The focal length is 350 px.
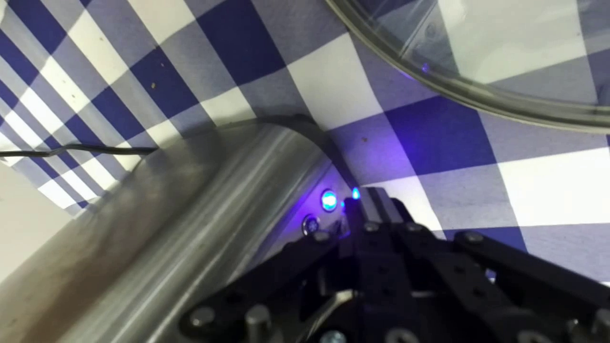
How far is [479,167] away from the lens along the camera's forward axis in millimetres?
182

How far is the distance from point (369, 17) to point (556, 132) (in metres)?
0.097

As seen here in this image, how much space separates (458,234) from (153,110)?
24.1cm

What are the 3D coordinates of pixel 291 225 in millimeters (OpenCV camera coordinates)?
(-6, 24, 163)

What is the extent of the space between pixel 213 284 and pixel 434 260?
82 mm

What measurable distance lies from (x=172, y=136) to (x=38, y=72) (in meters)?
0.152

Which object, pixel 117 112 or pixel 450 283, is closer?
pixel 450 283

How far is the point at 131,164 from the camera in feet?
1.152

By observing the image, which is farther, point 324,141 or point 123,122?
point 123,122

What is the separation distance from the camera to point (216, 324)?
0.082m

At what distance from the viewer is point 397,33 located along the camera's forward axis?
0.514ft

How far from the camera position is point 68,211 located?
0.547 metres

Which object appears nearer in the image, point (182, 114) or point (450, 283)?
point (450, 283)

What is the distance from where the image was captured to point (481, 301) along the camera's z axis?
8.7 centimetres

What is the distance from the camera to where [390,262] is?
101 millimetres

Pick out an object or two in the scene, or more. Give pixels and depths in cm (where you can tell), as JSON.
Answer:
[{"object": "unlit round button", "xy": [310, 224], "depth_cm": 17.3}, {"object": "black cord", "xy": [95, 148]}]

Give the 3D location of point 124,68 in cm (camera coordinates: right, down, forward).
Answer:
(-13.4, -7.8, 26.1)

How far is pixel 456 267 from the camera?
100 mm
